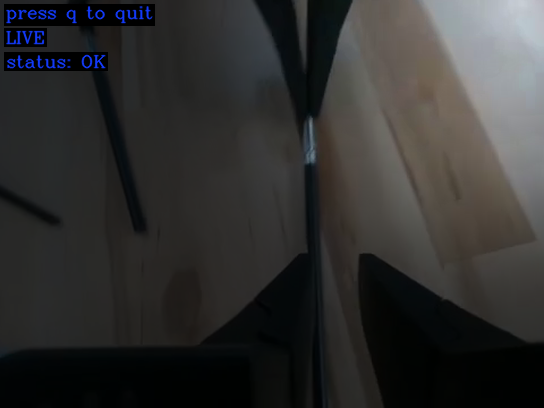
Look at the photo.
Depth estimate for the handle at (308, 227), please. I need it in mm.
About 164mm
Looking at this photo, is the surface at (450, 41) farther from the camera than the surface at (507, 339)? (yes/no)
Yes
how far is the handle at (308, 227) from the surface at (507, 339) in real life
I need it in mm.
About 110mm
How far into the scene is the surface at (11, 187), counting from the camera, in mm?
About 197mm
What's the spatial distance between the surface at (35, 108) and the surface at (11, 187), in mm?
About 48mm
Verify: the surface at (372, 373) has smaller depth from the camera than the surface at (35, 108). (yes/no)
Yes
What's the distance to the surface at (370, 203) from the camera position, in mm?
About 164mm
